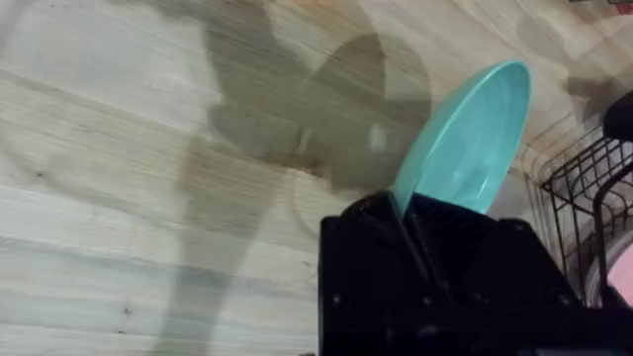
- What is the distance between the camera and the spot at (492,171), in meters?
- Roughly 0.249 m from the viewpoint.
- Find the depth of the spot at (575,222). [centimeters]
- 59.9 cm or so.
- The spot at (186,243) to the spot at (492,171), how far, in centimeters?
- That's roughly 29.4 cm.
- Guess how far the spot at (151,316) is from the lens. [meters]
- 0.389 m.
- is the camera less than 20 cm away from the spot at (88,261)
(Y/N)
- N
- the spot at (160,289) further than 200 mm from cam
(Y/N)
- Y
